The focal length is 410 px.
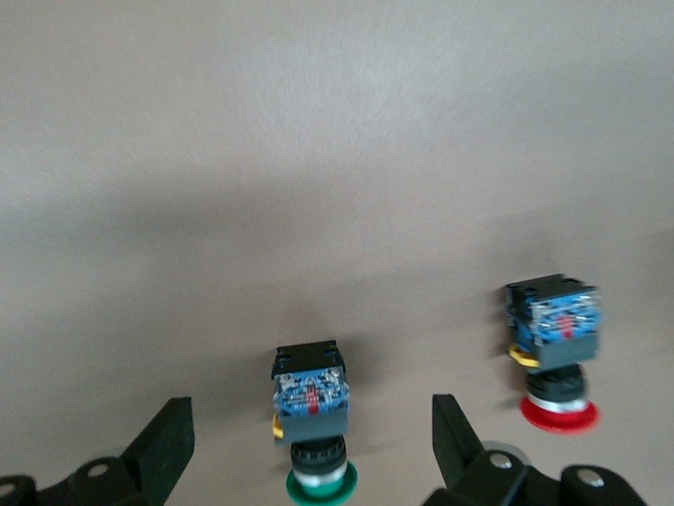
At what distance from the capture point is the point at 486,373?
0.235m

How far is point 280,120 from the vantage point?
189 mm

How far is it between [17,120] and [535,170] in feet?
0.800

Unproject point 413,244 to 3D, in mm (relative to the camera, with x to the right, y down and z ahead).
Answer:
(38, -5, 211)

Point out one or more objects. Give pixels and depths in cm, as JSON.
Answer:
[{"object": "red button", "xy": [553, 354], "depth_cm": 20.2}, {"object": "green button", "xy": [313, 422], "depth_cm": 19.8}]

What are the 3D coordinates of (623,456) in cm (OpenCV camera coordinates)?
(18.5, 13.1, 26.2)

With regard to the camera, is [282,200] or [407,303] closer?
[282,200]

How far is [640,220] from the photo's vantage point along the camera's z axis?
0.221 meters

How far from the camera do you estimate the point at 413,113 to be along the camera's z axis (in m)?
0.194

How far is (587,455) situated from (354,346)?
0.174 m

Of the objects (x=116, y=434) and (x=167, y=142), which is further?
(x=116, y=434)

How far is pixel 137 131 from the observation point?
0.602 feet

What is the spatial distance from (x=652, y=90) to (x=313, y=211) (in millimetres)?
181

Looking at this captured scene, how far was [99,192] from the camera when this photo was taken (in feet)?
0.618

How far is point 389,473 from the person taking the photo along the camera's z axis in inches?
9.70

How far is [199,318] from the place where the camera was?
20.9cm

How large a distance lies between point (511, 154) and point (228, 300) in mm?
161

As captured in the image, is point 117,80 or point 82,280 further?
point 82,280
